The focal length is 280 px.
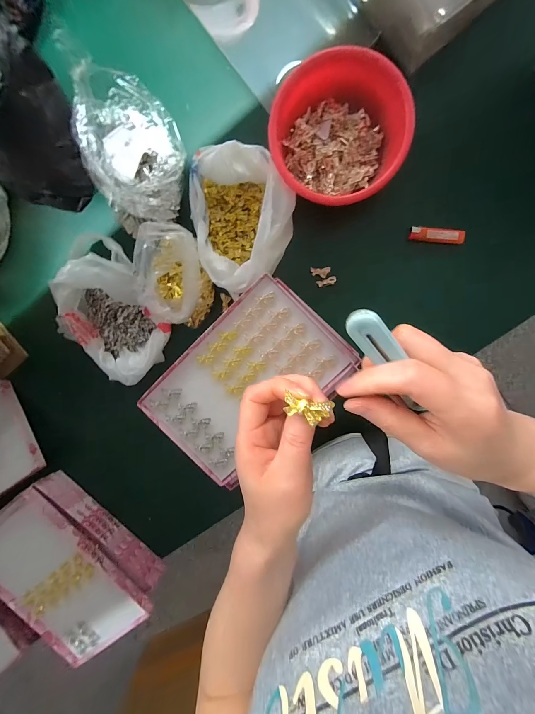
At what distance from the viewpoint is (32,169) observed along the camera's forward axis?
0.42 metres

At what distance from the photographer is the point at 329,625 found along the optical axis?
0.657 feet

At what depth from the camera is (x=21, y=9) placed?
1.405 feet

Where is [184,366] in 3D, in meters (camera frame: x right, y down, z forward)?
(-0.132, 0.015, 0.442)

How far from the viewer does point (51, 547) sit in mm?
515

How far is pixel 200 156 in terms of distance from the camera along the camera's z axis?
0.42m

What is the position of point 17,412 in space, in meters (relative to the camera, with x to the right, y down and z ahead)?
(-0.472, 0.104, 0.529)

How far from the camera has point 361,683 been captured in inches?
6.78

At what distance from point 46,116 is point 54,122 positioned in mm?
11

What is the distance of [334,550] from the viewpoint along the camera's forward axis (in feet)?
0.87

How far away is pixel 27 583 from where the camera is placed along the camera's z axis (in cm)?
51.2

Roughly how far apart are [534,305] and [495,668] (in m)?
0.69

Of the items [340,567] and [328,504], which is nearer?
[340,567]

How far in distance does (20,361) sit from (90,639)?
53.5 cm

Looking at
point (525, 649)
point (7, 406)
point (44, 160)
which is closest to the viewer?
point (525, 649)

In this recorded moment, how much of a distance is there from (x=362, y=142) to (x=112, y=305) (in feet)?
1.59

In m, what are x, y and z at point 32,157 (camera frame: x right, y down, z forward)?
(-0.342, -0.289, 0.408)

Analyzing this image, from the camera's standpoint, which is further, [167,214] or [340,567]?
[167,214]

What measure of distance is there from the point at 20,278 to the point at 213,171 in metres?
0.44

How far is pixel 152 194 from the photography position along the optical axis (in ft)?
1.50

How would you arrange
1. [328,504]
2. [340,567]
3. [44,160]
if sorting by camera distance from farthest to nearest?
[44,160], [328,504], [340,567]

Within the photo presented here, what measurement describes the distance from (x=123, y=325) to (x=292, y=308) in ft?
0.98
